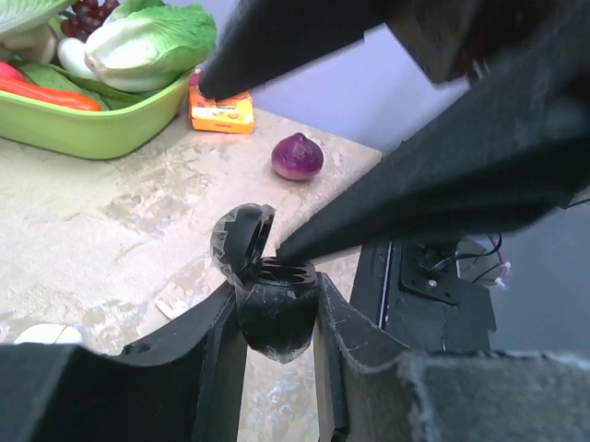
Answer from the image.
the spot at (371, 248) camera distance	0.458 meters
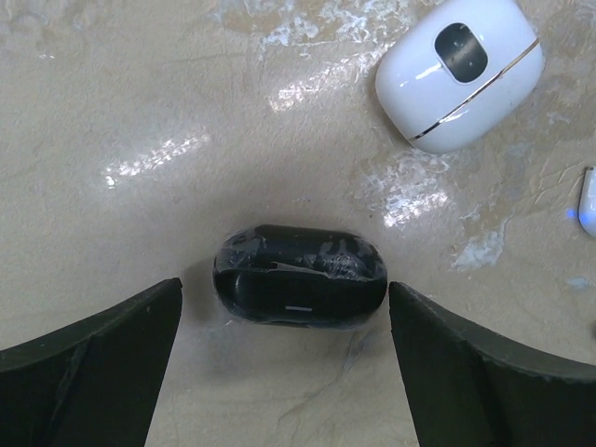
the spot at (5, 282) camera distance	0.156 meters
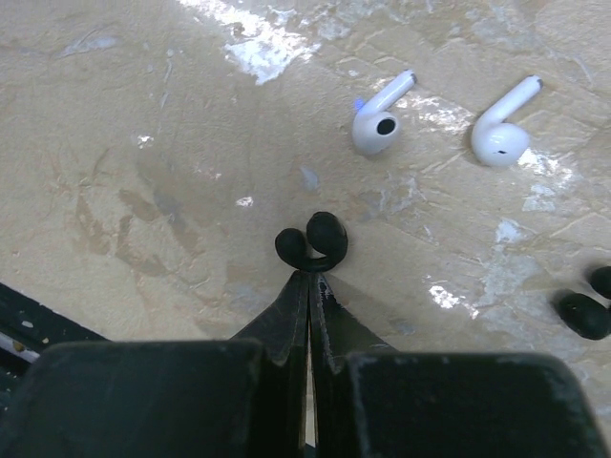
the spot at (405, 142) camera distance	0.136 meters
